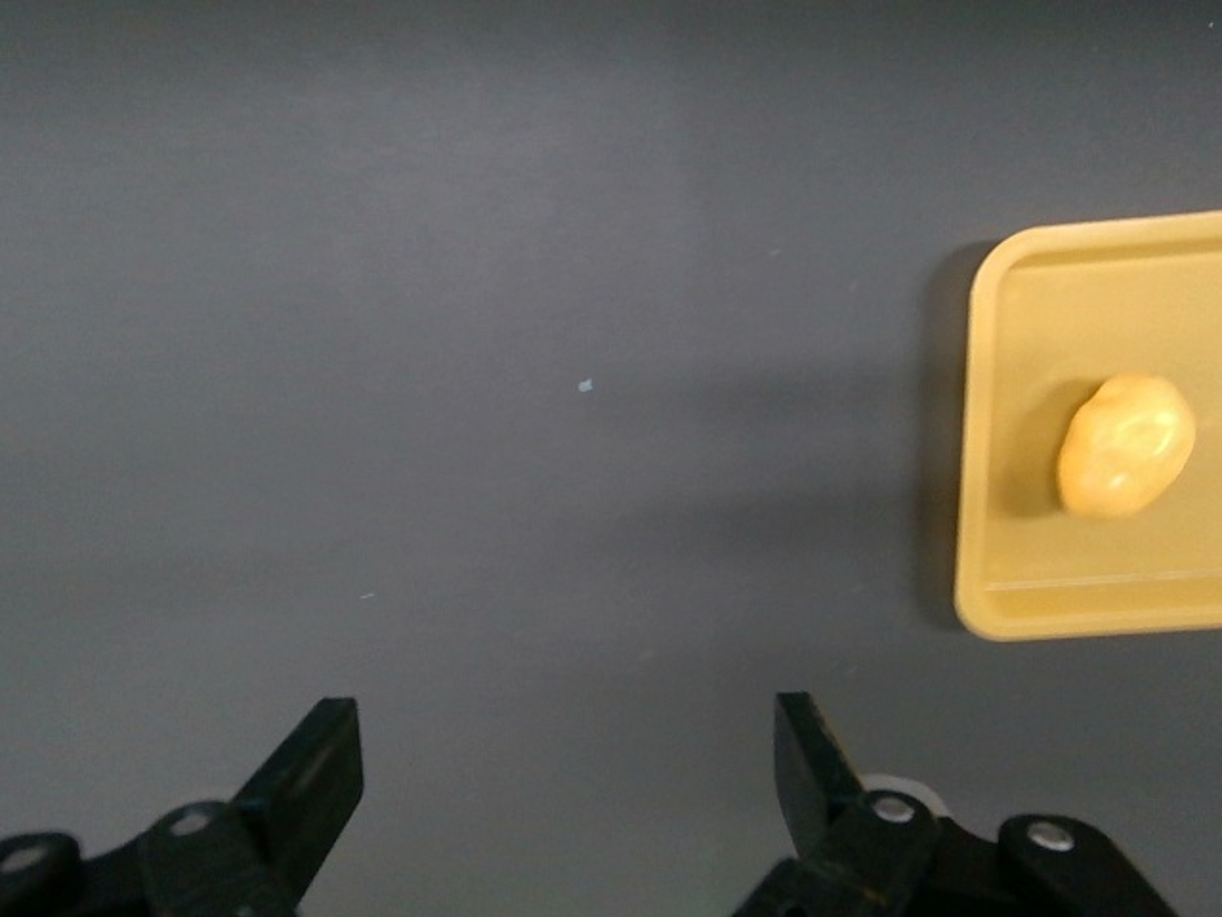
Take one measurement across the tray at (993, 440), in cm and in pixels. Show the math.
Physical span ≈ 26.4 cm
Opposite edges: (1088, 224), (1088, 633)
Span in pixels = 633 - 224 = 409 px
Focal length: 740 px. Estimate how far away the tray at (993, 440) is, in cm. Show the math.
Depth = focal length * physical span / span in pixels = 740 * 26.4 / 409 = 47.8 cm
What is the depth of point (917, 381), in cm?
47.1
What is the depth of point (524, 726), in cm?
55.3
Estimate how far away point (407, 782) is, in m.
0.570
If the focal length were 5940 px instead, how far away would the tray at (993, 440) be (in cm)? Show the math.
Depth = focal length * physical span / span in pixels = 5940 * 26.4 / 409 = 383.4 cm
